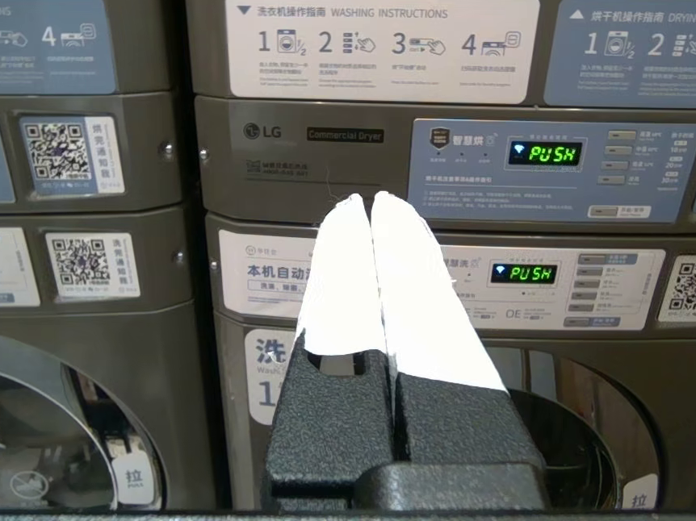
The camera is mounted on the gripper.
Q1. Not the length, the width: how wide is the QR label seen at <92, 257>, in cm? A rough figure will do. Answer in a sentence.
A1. The true width of the QR label seen at <92, 257> is 10 cm.

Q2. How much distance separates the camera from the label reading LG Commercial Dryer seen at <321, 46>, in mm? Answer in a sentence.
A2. The depth of the label reading LG Commercial Dryer seen at <321, 46> is 492 mm.

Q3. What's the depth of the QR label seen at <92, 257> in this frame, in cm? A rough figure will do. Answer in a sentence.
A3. From the viewpoint of this photo, the QR label seen at <92, 257> is 62 cm away.

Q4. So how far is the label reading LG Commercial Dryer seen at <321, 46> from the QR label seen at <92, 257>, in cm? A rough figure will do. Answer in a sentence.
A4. In the real scene, the label reading LG Commercial Dryer seen at <321, 46> and the QR label seen at <92, 257> are separated by 36 cm, point to point.

